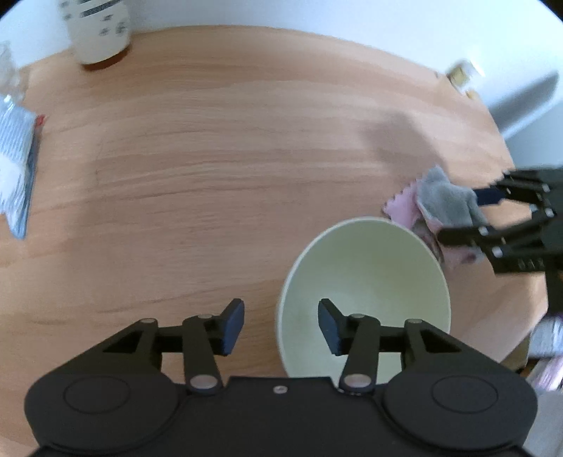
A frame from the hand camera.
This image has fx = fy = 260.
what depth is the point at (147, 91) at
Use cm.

Around 18.4 centimetres.

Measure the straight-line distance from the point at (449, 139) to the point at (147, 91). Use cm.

Around 35.2 centimetres.

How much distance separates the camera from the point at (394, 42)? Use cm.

Around 29.5 centimetres.

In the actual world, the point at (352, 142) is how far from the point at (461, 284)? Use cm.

Around 17.9 centimetres.

